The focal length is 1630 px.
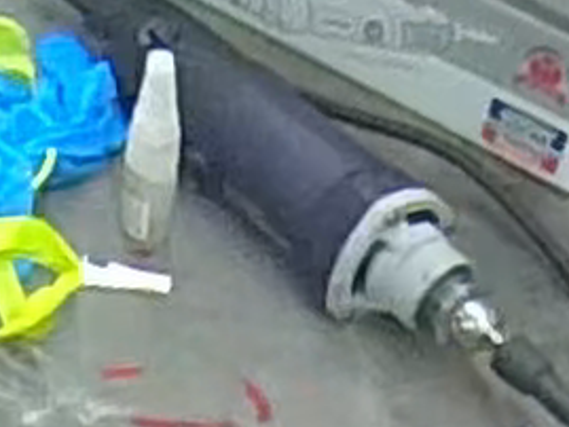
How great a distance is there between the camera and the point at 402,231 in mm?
655

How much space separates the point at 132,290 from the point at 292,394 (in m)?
0.082

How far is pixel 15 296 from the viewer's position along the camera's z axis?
65.7 cm

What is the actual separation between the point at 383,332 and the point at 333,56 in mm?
180

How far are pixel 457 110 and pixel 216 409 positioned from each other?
216 millimetres

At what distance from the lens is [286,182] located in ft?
2.319

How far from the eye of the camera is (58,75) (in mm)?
761

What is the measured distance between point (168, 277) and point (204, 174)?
5.6 centimetres

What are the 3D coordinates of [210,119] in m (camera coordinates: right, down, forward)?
(-0.033, -0.042, 0.717)

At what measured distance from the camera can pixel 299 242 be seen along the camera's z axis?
2.288ft

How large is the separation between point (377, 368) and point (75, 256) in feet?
0.435

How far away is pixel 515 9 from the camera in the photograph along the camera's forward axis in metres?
0.721

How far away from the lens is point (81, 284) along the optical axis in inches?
26.23

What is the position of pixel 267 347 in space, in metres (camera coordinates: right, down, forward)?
(-0.007, 0.055, 0.670)

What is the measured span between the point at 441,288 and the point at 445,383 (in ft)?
0.136

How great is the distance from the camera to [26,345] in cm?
64.4

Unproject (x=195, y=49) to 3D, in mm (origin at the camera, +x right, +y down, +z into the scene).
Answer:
(-39, -73, 721)

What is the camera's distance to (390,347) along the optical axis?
2.223ft
